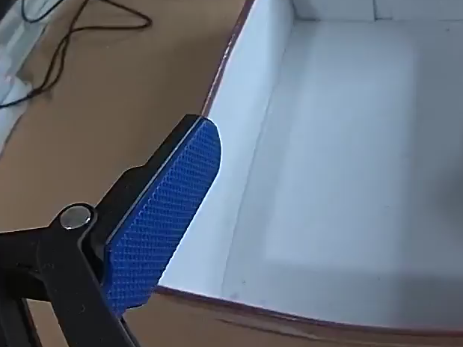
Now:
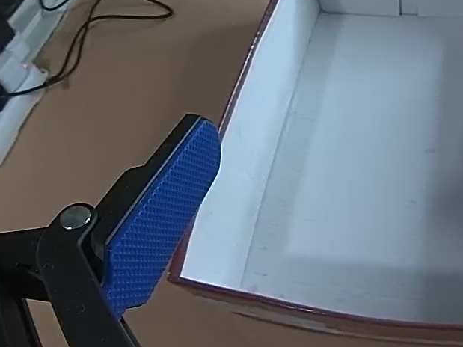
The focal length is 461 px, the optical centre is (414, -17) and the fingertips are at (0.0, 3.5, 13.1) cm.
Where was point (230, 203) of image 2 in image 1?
[208, 212]
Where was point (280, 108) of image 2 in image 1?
[255, 117]
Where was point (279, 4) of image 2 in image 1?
[252, 12]
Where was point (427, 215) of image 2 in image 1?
[403, 220]
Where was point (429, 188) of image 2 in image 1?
[404, 193]
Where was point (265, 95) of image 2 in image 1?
[241, 103]
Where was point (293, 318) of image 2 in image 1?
[274, 324]
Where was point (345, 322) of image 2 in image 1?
[324, 328]
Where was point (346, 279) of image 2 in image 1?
[324, 286]
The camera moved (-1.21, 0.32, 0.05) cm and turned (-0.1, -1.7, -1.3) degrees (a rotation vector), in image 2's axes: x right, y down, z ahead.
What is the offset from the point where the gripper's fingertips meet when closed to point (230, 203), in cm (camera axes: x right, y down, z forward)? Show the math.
Same point in image 1: (208, 212)
Lens distortion: too large to triangulate
Estimated depth ≈ 25.1 cm
Right of the camera ≈ -11.7 cm
Down from the camera ≈ 13.9 cm
Offset = (right, down, depth) - fingertips = (-11.7, 13.9, 25.1) - (0.0, 3.5, 13.1) = (-11.7, 10.4, 12.0) cm
Between the fingers? no
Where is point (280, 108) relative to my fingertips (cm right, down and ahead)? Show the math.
Same point in image 1: (255, 117)
Lens distortion: too large to triangulate
Estimated depth ≈ 35.3 cm
Right of the camera ≈ -10.9 cm
Down from the camera ≈ 10.2 cm
Offset = (right, down, depth) - fingertips = (-10.9, 10.2, 35.3) - (0.0, 3.5, 13.1) = (-10.9, 6.7, 22.2) cm
Between the fingers? no
